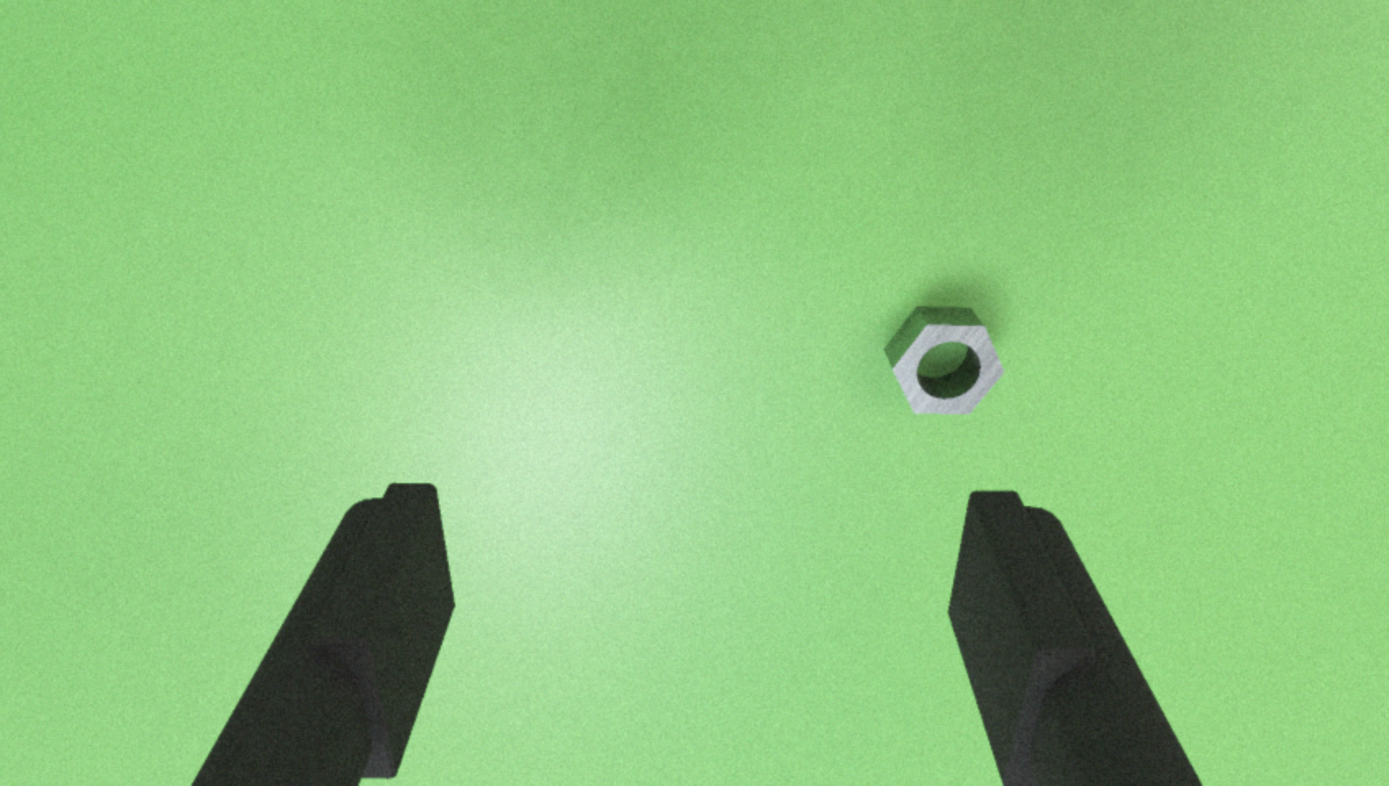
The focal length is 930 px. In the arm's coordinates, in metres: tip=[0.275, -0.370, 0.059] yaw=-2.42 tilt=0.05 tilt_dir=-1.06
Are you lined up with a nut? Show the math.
Nut: at (962, 379)
Where the gripper would land: (700, 360)
Error right in the image ≈ 0.053 m
Error up in the image ≈ -0.002 m
Image right, in the arm's axes = (cos(yaw), sin(yaw)) = (cos(-2.42), sin(-2.42)) = (-0.751, -0.661)
Image up, in the arm's axes = (-sin(yaw), cos(yaw)) = (0.661, -0.751)
Move = error right * image right + error up * image up = 0.053 * (-0.751, -0.661) + (-0.002) * (0.661, -0.751) = (-0.041, -0.034) m
Goal = tip + move = (0.275, -0.370) + (-0.041, -0.034) = (0.234, -0.404) m
Distance to move = sqrt((-0.041)^2 + (-0.034)^2) = 0.053 m
Lined up (within 0.02 m)? 0.053 >= 0.02, so no
